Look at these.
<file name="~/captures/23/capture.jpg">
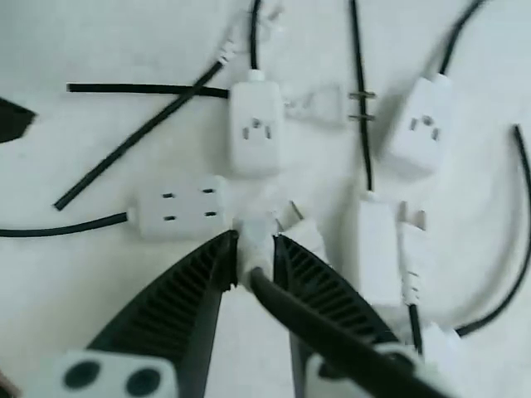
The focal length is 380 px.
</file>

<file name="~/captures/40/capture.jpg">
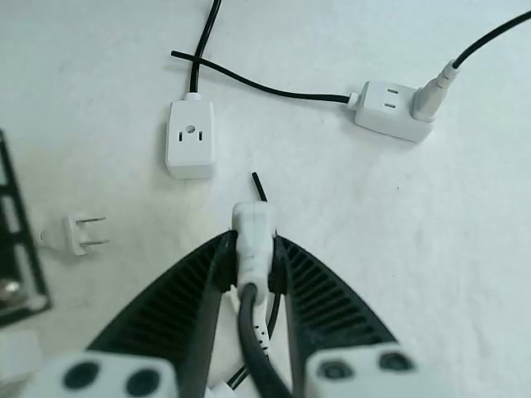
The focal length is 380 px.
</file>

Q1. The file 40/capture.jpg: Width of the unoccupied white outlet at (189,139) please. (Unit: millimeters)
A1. 28 mm.

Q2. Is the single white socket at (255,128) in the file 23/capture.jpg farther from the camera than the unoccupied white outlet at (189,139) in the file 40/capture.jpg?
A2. Nope.

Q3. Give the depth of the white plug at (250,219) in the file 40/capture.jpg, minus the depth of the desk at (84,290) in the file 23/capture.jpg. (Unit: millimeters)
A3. -70 mm.

